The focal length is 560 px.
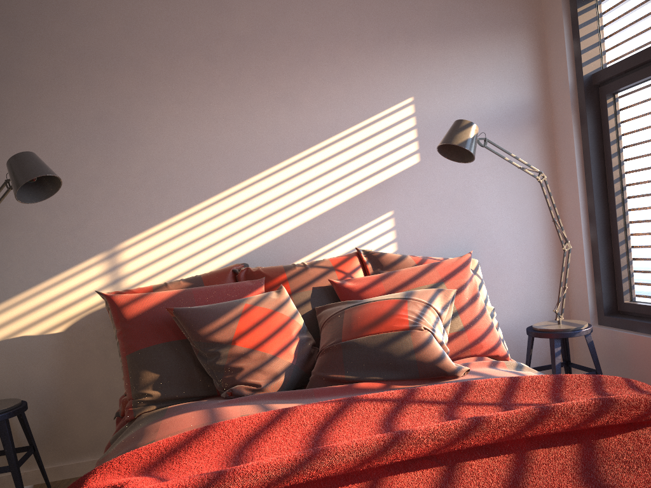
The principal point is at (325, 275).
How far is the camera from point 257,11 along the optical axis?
10.2ft

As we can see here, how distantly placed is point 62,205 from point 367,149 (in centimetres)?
168

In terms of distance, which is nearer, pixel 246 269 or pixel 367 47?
pixel 246 269

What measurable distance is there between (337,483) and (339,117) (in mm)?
2375

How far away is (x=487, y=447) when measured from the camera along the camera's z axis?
4.41 ft

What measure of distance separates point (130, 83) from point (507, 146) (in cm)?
219

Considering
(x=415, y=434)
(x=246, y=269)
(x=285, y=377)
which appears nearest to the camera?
(x=415, y=434)

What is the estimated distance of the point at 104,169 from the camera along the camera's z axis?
2.98 metres

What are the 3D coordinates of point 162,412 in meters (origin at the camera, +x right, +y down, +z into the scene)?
(-0.62, 0.53, 2.15)

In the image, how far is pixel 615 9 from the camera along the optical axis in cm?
306

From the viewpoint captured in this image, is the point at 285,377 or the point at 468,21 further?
the point at 468,21

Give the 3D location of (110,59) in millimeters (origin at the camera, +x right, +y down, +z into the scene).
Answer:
(-1133, -1135, 2963)

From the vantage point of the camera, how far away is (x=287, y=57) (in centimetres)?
313

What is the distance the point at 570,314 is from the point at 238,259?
208cm

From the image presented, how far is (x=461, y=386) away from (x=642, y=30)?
237 centimetres

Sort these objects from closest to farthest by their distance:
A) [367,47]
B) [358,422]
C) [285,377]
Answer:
1. [358,422]
2. [285,377]
3. [367,47]

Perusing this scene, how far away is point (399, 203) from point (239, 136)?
0.98m

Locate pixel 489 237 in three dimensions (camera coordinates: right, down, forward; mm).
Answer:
(991, -227, 3396)

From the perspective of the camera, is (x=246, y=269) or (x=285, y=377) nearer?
(x=285, y=377)

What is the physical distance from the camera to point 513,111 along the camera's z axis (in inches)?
134

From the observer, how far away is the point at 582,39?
319cm

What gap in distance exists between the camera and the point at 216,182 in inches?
122

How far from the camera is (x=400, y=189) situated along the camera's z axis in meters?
3.28
